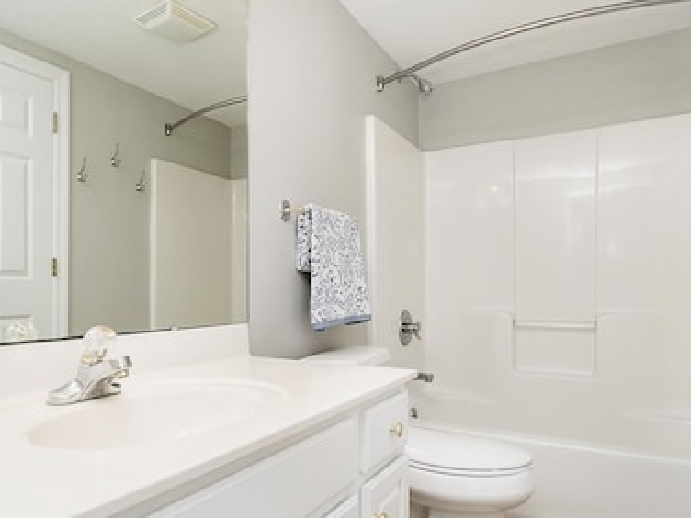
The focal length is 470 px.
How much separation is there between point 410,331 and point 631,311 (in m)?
1.04

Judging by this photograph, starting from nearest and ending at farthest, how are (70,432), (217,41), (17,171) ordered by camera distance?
(70,432)
(17,171)
(217,41)

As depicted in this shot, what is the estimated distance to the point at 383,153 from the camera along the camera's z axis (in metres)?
2.28

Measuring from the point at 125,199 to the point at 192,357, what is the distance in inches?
17.4

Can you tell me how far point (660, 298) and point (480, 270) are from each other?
2.65ft

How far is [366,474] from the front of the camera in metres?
1.00

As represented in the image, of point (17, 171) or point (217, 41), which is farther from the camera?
point (217, 41)

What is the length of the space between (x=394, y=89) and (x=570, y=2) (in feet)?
2.70

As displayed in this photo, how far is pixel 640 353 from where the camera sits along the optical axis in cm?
238

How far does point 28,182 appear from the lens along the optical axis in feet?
2.97

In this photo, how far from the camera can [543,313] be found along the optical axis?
257cm

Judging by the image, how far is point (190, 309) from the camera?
125 centimetres

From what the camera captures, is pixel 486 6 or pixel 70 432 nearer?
pixel 70 432

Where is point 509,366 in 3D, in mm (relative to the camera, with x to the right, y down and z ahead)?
(864, 585, 2597)

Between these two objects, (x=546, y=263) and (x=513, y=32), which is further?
(x=546, y=263)

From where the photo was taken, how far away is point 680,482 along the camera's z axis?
1796mm

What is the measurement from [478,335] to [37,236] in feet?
7.46

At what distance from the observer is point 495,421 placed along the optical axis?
2.56 meters

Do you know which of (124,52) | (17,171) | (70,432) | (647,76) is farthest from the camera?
(647,76)

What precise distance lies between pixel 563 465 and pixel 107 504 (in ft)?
6.49

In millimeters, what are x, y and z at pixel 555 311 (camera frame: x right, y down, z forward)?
(1066, 281, 2545)

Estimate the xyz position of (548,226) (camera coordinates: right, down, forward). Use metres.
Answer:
(1.03, -0.15, 2.58)

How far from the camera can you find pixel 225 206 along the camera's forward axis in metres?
1.39
